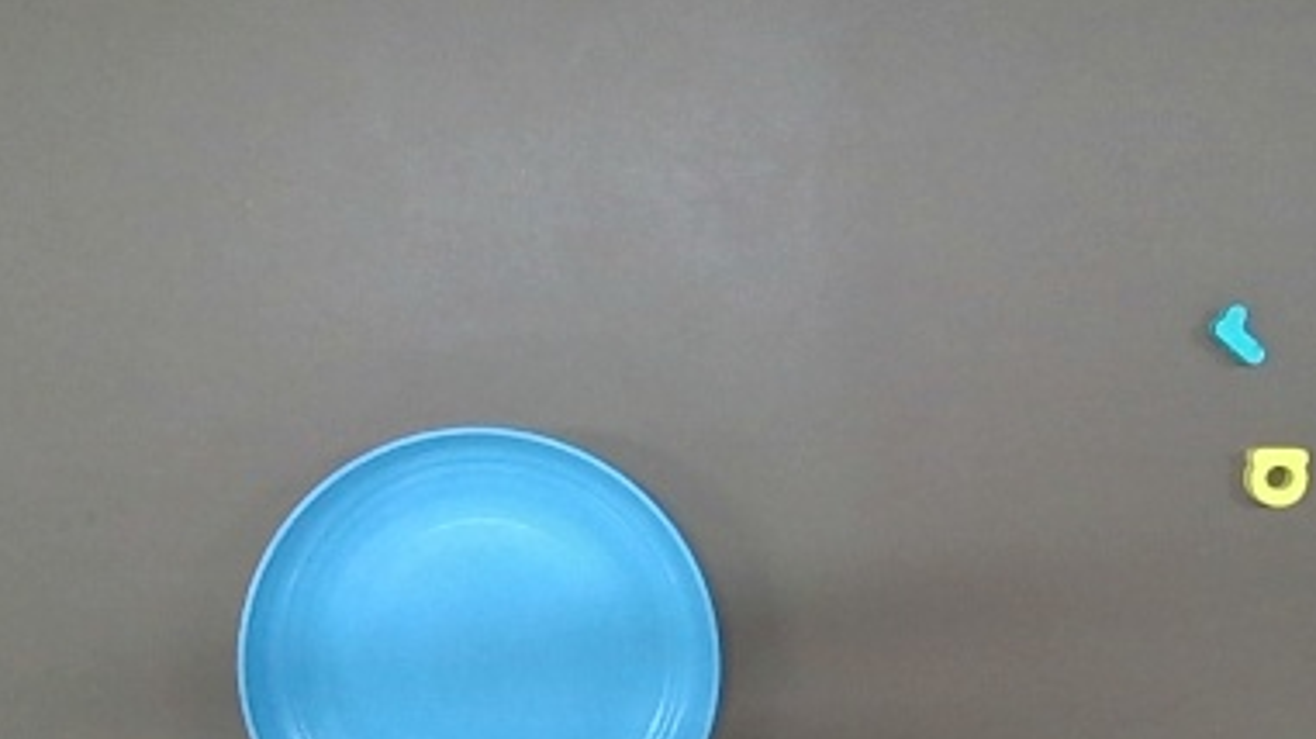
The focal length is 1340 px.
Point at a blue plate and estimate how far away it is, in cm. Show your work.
Pixel: (478, 644)
Opposite edges: (240, 664), (720, 664)
Span in pixels = 720 - 240 = 480 px
Actual span ≈ 19.9 cm
Depth = focal length × actual span / span in pixels = 1340 × 19.9 / 480 = 55.6 cm
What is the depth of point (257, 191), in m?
0.557
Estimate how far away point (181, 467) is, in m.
0.567
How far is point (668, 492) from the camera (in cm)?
57.0
